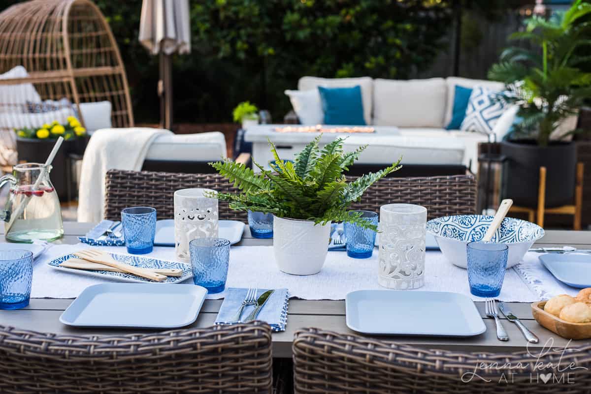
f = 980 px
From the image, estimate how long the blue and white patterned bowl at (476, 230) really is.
It measures roughly 26 centimeters.

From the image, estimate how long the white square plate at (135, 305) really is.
It measures roughly 27 centimeters.

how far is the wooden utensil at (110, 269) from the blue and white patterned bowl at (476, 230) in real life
Straight line: 84 centimeters.

